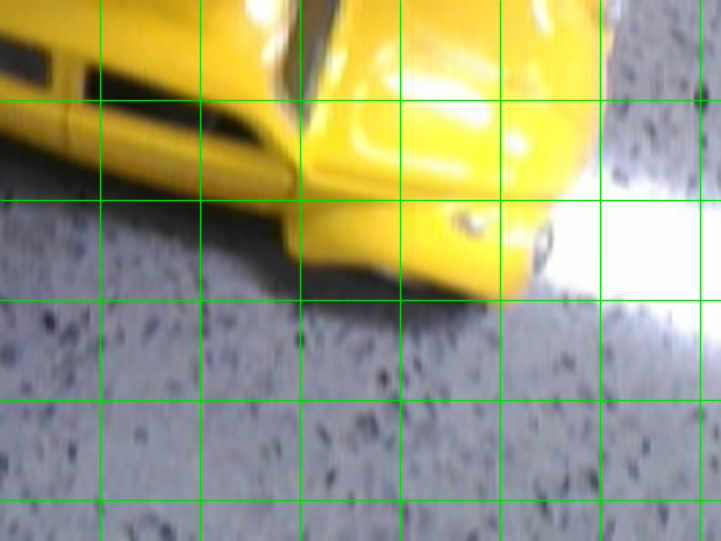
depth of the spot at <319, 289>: 16.7 cm
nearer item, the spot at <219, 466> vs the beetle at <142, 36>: the beetle at <142, 36>
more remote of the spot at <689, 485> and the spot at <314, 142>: the spot at <689, 485>
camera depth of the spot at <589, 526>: 16.9 cm
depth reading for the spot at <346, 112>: 14.1 cm
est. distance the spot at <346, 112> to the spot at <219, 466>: 4.9 cm
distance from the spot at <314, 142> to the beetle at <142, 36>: 2.2 cm
